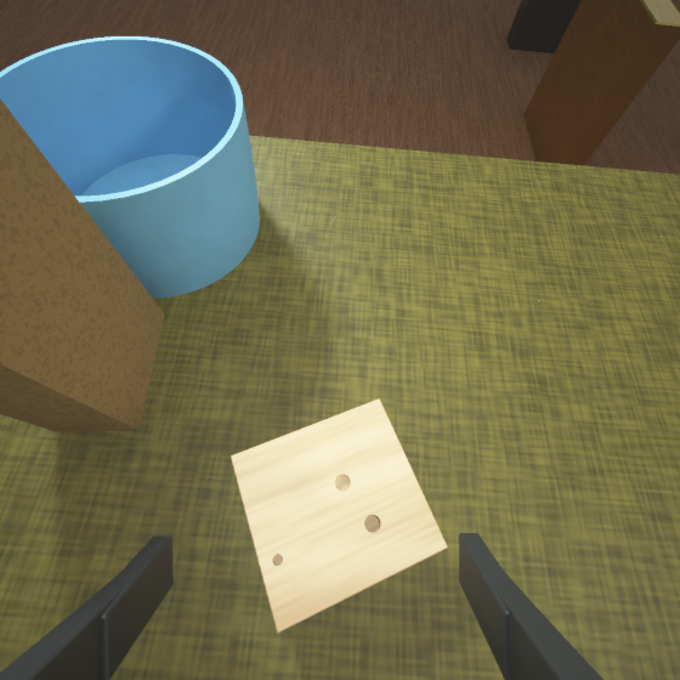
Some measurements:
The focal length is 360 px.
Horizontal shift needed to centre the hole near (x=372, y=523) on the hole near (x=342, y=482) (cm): 2.2
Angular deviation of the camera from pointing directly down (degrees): 26
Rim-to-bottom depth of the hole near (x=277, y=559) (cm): 0.3
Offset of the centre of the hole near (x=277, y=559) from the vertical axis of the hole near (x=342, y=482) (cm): 4.2
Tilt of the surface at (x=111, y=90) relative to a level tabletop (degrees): 89
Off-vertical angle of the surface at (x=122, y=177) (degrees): 90
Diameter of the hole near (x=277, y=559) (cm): 0.4
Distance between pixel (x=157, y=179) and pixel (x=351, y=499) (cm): 26.7
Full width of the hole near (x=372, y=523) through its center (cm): 0.7
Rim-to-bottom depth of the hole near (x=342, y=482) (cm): 0.3
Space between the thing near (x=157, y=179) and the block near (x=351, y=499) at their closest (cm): 11.6
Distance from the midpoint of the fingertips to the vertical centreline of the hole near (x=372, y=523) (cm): 2.7
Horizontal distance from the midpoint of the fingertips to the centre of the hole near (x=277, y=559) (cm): 1.7
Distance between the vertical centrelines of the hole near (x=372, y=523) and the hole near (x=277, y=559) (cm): 4.4
